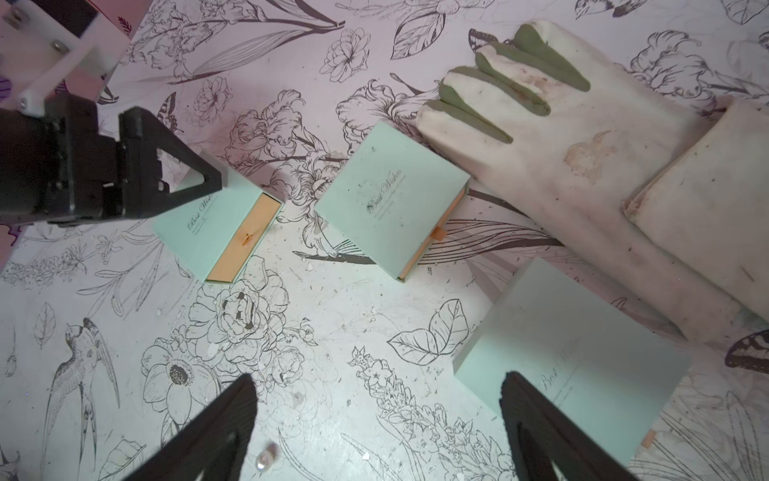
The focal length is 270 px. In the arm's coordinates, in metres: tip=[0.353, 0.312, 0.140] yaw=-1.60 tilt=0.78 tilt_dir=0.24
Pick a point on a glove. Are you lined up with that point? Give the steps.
Glove: pixel (562, 158)
Where the gripper would land if lowered vertically: (419, 351)
Offset right in the image: about 0.117 m
Offset up in the image: about 0.136 m
Image right, in the arm's axes = (cos(yaw), sin(yaw)) = (cos(-1.60), sin(-1.60)) = (-0.029, -1.000)
Image up, in the arm's axes = (-sin(yaw), cos(yaw)) = (1.000, -0.029)
Move = offset right * image right + offset up * image up = 0.117 * (-0.029, -1.000) + 0.136 * (1.000, -0.029) = (0.133, -0.121) m
New position = tip + move = (0.353, 0.312) + (0.133, -0.121) = (0.486, 0.191) m
Distance to move = sqrt(0.133^2 + (-0.121)^2) = 0.180 m
Lined up (within 0.02 m)? 0.180 >= 0.02, so no
